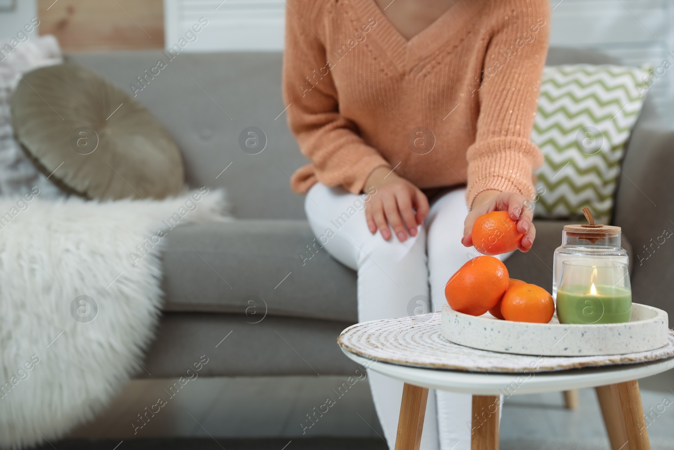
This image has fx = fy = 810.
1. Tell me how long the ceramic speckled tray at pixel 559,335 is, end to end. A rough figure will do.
Approximately 25 centimetres.
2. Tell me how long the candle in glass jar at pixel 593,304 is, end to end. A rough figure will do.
Approximately 9 centimetres.
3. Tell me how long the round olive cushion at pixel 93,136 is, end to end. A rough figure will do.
Approximately 44 centimetres.
